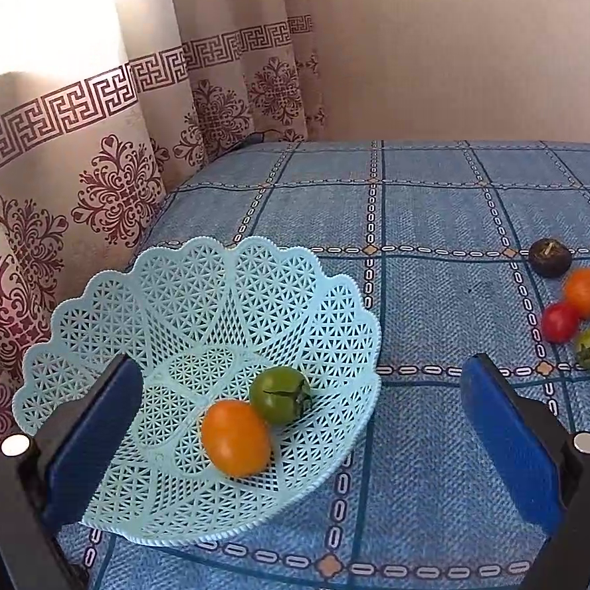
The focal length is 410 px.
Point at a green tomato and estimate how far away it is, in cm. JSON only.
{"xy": [278, 393], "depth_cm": 21.1}
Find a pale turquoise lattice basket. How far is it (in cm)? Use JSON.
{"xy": [204, 315], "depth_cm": 29.6}
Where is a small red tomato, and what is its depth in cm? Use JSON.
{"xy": [559, 319], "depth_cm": 23.6}
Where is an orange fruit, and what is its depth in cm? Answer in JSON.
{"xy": [234, 436], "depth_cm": 18.9}
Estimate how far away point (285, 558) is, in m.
0.158
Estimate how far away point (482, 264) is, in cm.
32.6
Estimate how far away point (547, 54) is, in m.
0.910
